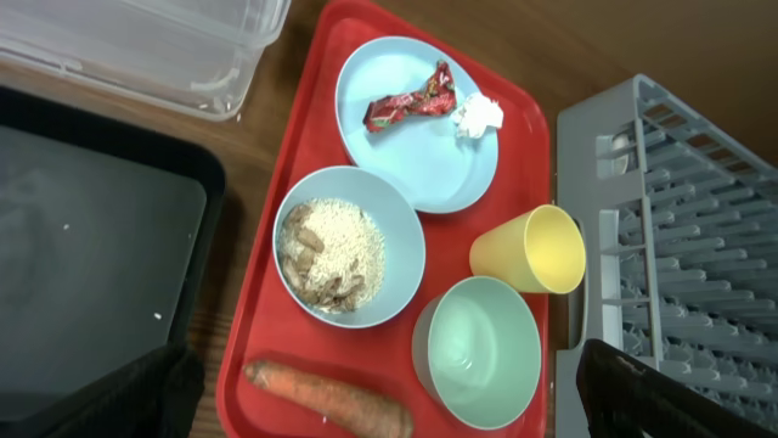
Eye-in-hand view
Output the position of the cup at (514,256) relative to the camera: x, y, z in cm, axes x right, y up, z forward. (10.3, -3.0, 32.6)
Vector, fingertips to the carrot, camera axes x right, y up, z forward, cm. (-1.5, -10.2, 18.1)
